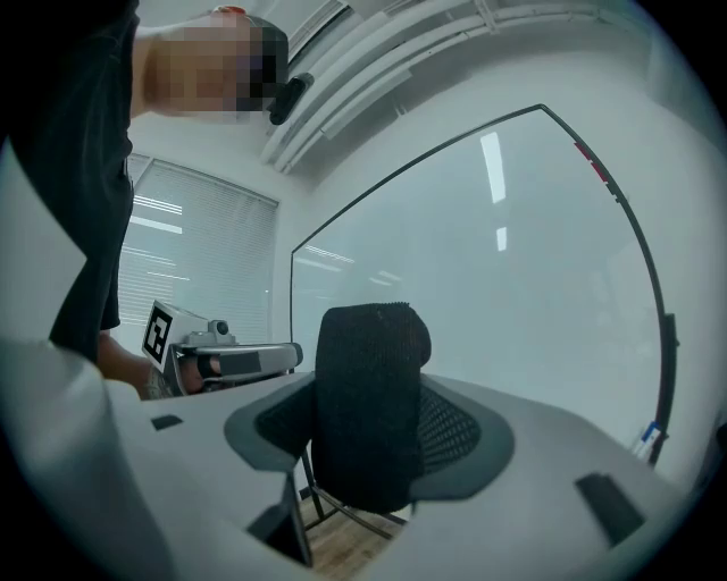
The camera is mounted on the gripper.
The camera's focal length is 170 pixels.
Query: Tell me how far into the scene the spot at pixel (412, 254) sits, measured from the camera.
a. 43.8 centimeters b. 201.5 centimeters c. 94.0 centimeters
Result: a
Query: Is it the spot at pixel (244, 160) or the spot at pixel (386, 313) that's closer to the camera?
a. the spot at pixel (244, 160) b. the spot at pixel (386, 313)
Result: b
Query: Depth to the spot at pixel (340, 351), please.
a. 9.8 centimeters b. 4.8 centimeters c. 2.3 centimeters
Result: a
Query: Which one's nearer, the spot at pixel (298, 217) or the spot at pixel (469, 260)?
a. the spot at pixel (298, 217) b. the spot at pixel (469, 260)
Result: b
